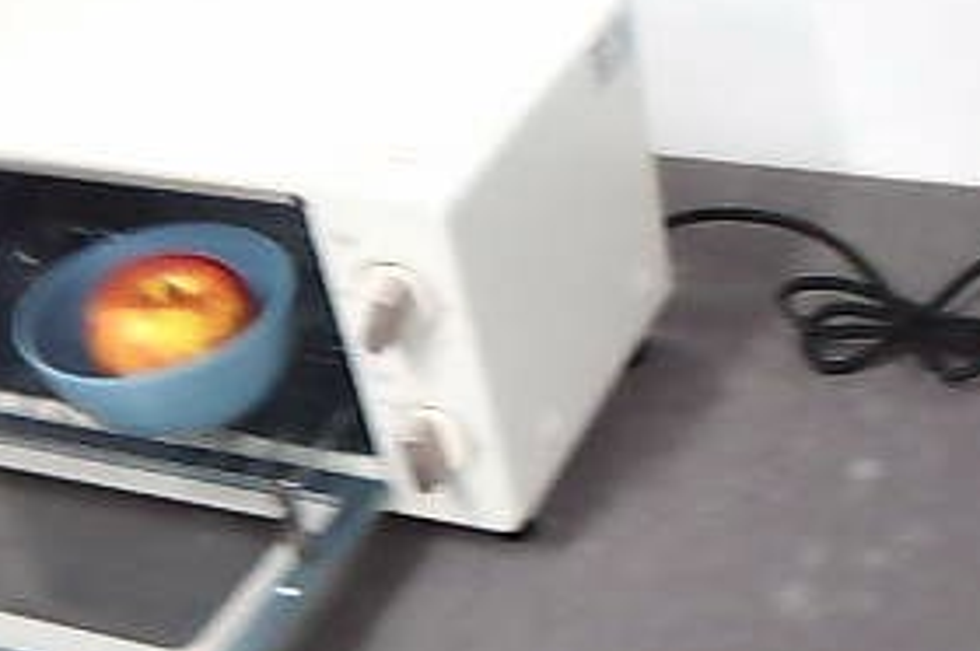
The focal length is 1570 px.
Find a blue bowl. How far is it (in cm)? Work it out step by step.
Location: (201, 393)
Edge pixels: (12, 329), (292, 329)
Apparent span = 292 - 12 = 280 px
Real span ~ 12.6 cm
Distance from the camera = focal length * real span / apparent span = 1570 * 12.6 / 280 = 70.7 cm
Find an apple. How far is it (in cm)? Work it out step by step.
Location: (162, 306)
Edge pixels: (87, 334), (243, 282)
Apparent span = sqrt((243 - 87)**2 + (334 - 282)**2) = 164 px
Real span ~ 7.5 cm
Distance from the camera = focal length * real span / apparent span = 1570 * 7.5 / 164 = 71.8 cm
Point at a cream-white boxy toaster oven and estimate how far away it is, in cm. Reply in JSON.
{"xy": [425, 131], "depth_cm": 64.5}
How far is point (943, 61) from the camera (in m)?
0.91
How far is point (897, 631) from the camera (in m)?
0.69
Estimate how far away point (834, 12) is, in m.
0.91
